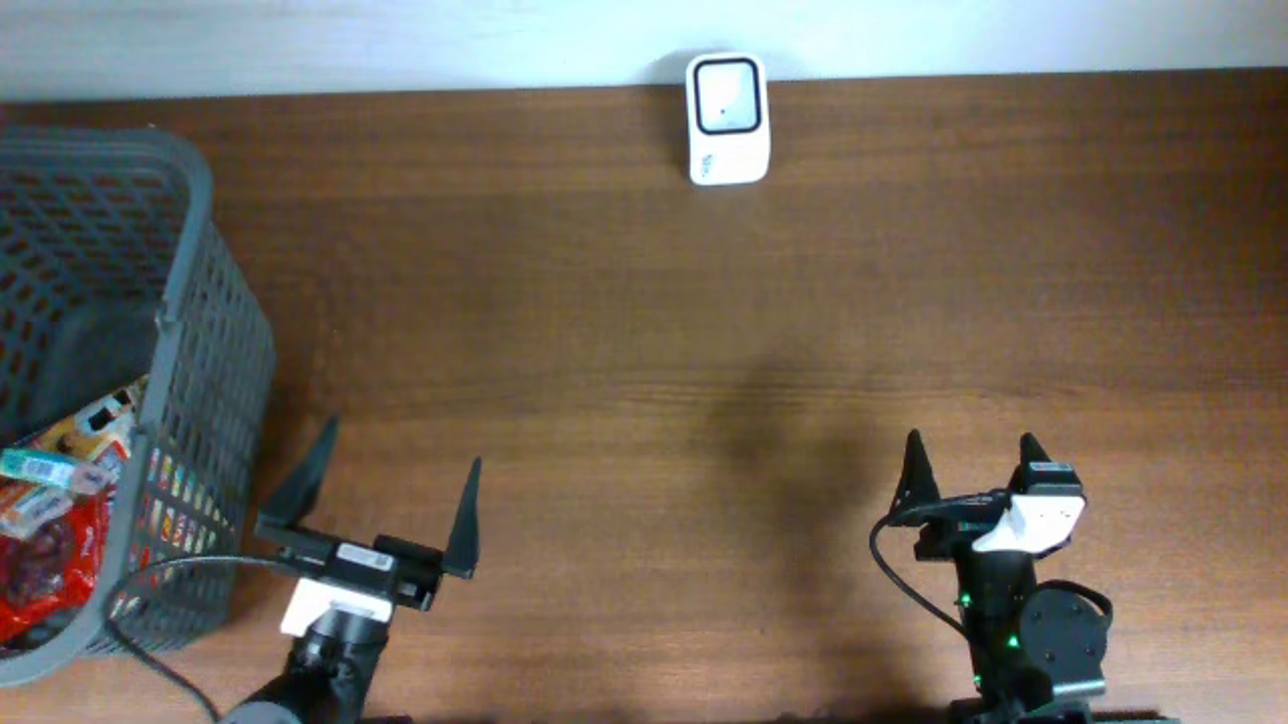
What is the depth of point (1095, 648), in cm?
59.2
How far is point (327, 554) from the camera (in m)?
0.592
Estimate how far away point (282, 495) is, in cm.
59.6
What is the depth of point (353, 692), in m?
0.604
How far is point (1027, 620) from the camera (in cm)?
60.1
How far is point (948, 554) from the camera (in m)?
0.735
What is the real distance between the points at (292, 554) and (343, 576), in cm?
3.5
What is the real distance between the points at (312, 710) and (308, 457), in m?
0.161
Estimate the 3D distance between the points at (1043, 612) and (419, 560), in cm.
42.3
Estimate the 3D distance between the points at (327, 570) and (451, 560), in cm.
7.9
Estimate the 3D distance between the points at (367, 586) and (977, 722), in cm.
43.6
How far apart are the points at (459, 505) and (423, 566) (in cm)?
6.3
